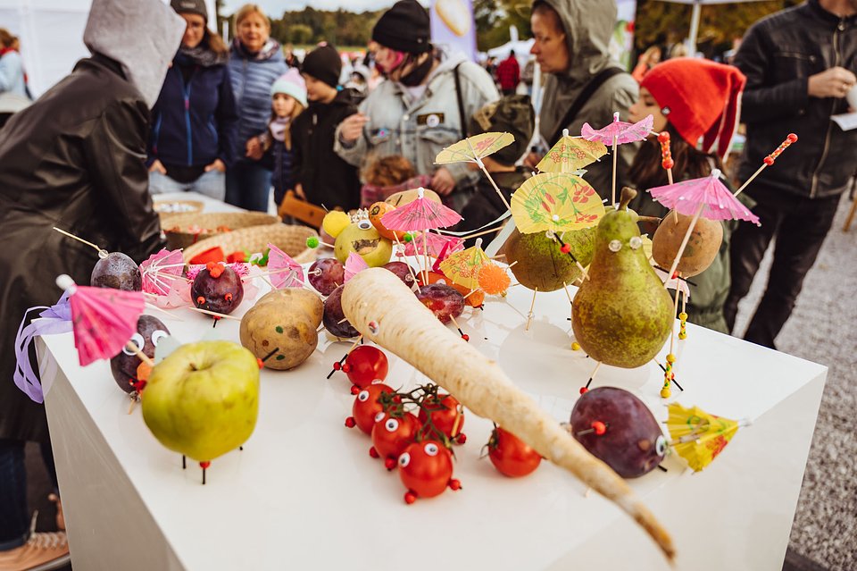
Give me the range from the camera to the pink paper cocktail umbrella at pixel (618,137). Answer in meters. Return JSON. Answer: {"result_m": 0.644}
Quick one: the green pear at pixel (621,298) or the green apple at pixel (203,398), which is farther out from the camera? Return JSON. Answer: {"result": "green pear"}
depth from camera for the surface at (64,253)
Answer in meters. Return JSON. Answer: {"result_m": 0.959}
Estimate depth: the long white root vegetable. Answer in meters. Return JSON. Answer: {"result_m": 0.505}
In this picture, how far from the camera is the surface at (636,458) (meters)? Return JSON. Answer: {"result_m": 0.502}
